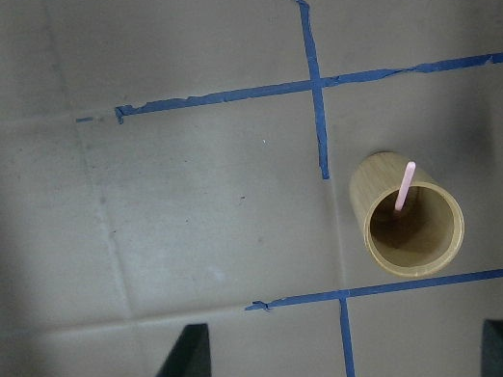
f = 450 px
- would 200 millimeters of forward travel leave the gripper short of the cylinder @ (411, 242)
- Yes
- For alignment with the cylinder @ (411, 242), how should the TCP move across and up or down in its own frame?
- 0.082 meters to the right, 0.033 meters down
